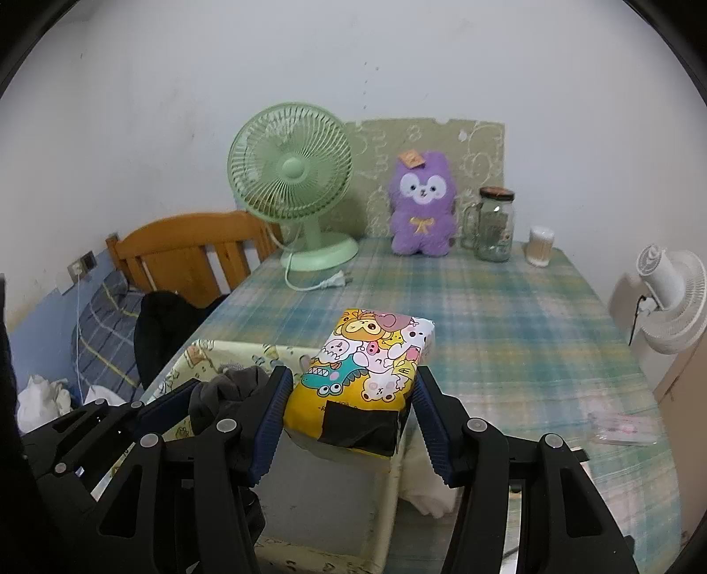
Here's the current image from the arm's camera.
What's the camera's distance to the spot at pixel (473, 153), in centimetres? Answer in JSON. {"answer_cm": 47.7}
Find the distance between the table at (508, 318) and the camera. I need it in centimetres. Answer in JSON. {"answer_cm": 34.7}
Tell me: the spot at pixel (387, 335) or the spot at pixel (391, 96), which is nearer the camera? Answer in JSON. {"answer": "spot at pixel (387, 335)"}
Tell me how far into the scene the spot at pixel (540, 417) sits, measured from the camera. I need it in centimetres. Answer in JSON. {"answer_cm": 21.3}
Which is nearest the camera out of the spot at pixel (176, 158) and the spot at pixel (408, 521)? Answer in JSON. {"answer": "spot at pixel (408, 521)"}
In this picture, how far from the camera is the spot at pixel (327, 348), in centimetres? Answer in JSON. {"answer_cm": 12.5}
